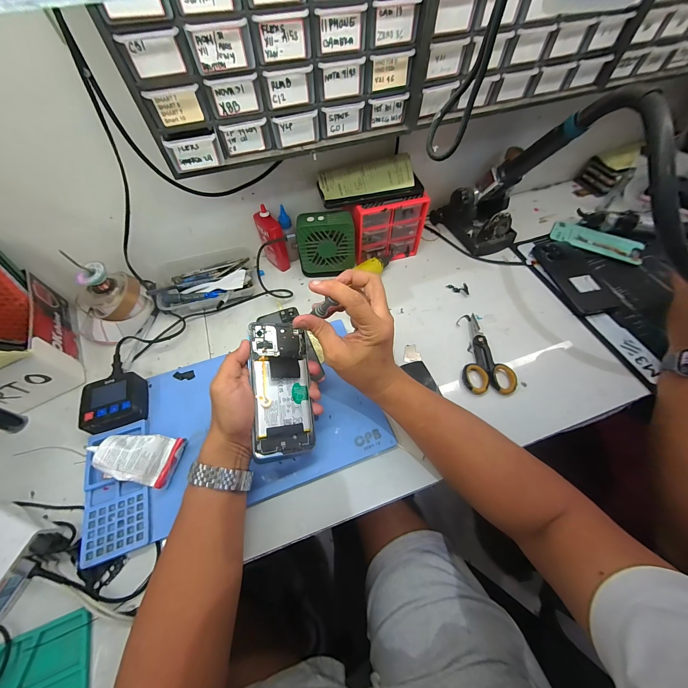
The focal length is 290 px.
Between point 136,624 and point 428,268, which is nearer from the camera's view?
point 136,624

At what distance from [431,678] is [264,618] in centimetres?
47.2

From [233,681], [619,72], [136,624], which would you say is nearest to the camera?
[136,624]

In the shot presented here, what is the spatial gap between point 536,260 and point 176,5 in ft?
1.996

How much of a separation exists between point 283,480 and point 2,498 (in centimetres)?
33.9

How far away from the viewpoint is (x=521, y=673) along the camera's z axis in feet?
1.329

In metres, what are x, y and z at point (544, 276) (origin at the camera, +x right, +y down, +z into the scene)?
(0.376, -0.128, 0.545)

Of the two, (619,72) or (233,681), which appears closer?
(619,72)

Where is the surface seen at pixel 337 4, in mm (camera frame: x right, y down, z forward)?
(-5, -305, 261)

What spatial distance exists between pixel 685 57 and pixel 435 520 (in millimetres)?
1149

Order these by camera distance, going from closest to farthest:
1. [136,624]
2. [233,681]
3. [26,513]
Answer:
[136,624] → [26,513] → [233,681]

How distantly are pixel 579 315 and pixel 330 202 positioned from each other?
18.07 inches

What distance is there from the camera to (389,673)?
41.7cm

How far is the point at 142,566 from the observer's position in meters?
0.324

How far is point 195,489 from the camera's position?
0.989ft

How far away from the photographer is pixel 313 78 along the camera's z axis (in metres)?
0.296

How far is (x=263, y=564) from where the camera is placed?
755 mm

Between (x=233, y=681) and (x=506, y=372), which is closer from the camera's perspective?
(x=506, y=372)

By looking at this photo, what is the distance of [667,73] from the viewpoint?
440 millimetres

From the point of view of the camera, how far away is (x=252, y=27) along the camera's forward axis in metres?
0.253

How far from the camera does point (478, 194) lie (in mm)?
532

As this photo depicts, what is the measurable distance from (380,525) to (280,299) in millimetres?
453

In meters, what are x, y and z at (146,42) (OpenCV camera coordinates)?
(-0.165, -0.252, 0.242)
